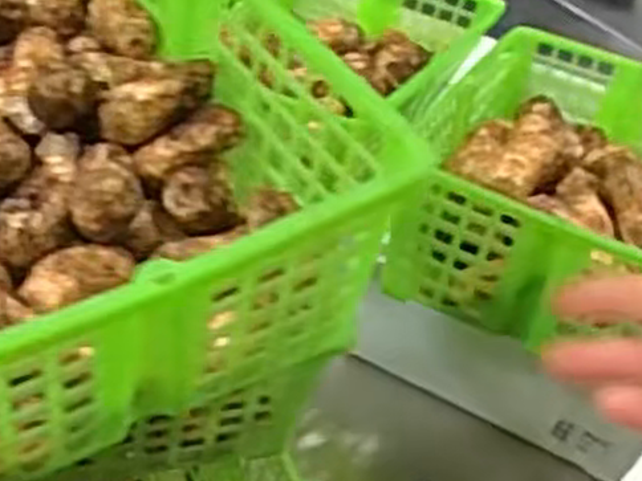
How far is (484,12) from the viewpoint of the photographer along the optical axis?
0.911 metres

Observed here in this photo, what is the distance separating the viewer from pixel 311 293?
14.31 inches

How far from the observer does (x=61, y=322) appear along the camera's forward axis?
283mm

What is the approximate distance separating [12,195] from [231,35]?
0.115 metres

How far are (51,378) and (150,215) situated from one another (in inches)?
4.65

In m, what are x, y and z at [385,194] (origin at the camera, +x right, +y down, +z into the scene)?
(0.019, -0.015, 0.326)

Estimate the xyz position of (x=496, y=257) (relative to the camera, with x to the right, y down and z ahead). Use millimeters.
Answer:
(104, 11, 643)

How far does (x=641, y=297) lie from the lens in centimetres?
37.1

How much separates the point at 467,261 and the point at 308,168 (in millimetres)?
272

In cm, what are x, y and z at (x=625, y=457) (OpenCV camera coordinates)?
(21.4, 15.7, 77.3)

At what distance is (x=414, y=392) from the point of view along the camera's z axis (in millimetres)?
814

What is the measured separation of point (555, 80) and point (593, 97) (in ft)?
0.112

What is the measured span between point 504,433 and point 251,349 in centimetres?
46.6

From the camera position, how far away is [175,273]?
298mm

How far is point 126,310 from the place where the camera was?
292 mm

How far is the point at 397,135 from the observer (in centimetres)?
35.7

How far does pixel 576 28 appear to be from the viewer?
1.210m
